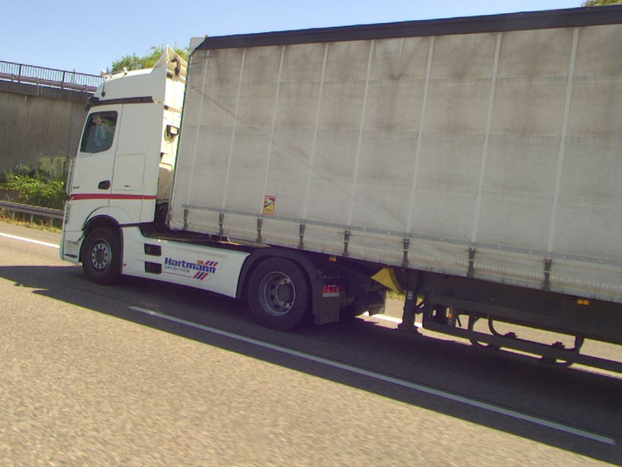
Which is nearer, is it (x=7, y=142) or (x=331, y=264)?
(x=331, y=264)

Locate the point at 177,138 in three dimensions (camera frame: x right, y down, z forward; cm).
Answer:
(-214, -147, 842)

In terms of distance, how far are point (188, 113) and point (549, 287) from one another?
18.7ft

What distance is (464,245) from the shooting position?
610 centimetres

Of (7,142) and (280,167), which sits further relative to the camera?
(7,142)

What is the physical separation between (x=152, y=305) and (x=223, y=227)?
158cm

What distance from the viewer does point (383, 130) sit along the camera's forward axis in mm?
6655

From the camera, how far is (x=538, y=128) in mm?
5789

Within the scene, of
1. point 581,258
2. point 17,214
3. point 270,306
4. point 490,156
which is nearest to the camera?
point 581,258

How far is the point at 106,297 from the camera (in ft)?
26.7

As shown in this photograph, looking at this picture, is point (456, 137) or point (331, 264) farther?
point (331, 264)

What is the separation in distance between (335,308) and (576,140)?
135 inches

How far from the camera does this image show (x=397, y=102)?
6.59m

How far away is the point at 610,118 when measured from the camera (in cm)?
548

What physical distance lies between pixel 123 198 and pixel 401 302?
493 cm

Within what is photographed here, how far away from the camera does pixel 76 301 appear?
24.6 feet

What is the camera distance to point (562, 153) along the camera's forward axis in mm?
5679

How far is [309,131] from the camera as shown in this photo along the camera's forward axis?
23.5 feet

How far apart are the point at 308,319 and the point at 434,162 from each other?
99.5 inches

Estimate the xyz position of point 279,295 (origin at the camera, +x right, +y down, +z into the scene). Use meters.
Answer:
(-0.44, 0.81, 7.33)

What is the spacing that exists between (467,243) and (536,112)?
5.10ft

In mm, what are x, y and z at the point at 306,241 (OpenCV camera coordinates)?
(-63, 100, 7104)

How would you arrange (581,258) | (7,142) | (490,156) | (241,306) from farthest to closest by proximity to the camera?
(7,142), (241,306), (490,156), (581,258)
